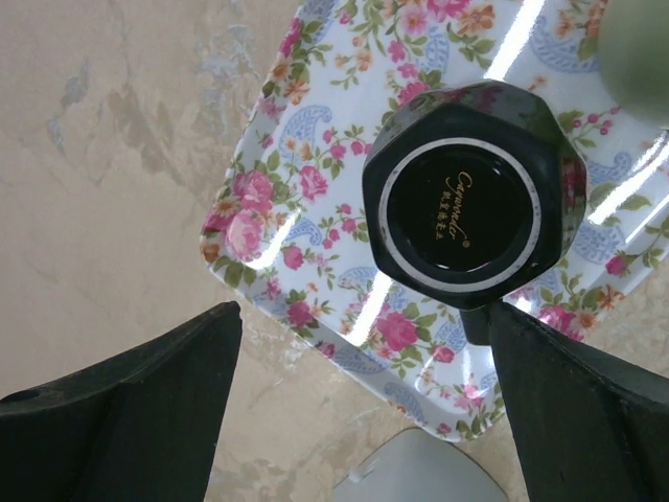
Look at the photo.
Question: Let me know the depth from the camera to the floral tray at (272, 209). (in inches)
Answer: About 11 inches from the camera.

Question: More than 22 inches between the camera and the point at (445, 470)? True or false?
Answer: False

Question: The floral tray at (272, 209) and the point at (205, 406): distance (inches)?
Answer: They're about 7 inches apart.

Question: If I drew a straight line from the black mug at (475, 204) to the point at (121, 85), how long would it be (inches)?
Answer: It's about 10 inches.

